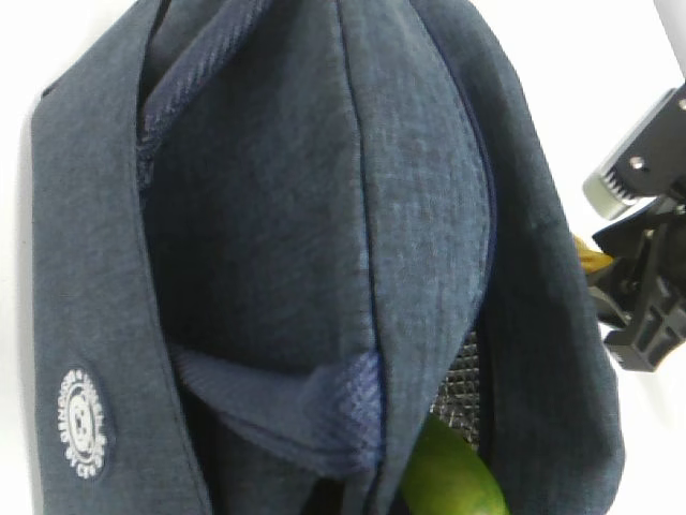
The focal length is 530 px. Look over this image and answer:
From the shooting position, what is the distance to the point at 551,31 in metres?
0.58

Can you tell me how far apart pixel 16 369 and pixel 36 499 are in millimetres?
62

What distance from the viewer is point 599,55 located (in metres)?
0.62

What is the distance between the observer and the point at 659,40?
707mm

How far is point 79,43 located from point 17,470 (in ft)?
0.80

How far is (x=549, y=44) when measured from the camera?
0.57m

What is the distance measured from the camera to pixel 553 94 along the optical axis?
1.803 feet

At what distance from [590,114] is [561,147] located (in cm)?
7.7

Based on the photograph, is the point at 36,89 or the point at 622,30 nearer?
the point at 36,89

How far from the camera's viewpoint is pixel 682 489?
450 mm

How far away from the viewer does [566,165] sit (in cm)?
52.4

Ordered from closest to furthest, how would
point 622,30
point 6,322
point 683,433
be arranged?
point 6,322 → point 683,433 → point 622,30

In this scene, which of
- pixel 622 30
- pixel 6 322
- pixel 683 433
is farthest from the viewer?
pixel 622 30

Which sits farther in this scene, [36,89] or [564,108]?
[564,108]

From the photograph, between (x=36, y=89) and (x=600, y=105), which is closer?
(x=36, y=89)

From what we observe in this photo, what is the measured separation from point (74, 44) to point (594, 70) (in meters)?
0.53

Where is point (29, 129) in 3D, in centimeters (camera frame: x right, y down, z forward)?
(-17.6, -6.2, 29.9)

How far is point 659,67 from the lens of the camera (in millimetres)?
682

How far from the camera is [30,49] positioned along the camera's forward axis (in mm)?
312

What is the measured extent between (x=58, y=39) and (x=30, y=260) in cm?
13.9

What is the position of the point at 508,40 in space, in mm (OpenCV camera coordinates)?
(169, -204, 542)

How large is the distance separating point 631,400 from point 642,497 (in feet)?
0.25

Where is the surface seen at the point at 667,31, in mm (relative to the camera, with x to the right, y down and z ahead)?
(441, -284, 723)
